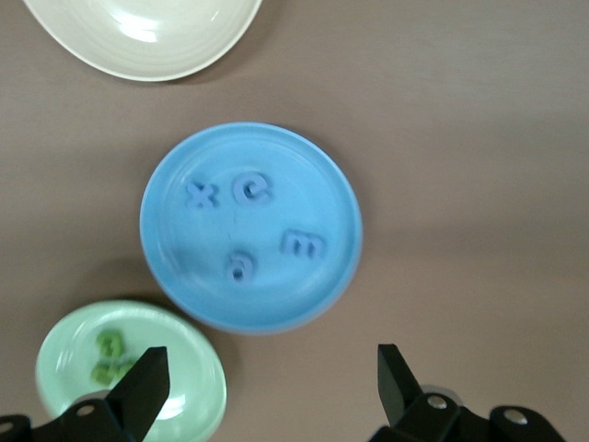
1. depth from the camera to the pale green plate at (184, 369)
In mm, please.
386 mm
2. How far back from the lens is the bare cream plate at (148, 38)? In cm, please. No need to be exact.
30 cm
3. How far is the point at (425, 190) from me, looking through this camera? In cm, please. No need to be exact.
33 cm
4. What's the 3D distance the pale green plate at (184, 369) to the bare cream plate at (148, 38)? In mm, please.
327 mm
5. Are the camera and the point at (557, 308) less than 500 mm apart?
yes
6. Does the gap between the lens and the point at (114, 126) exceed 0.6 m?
no
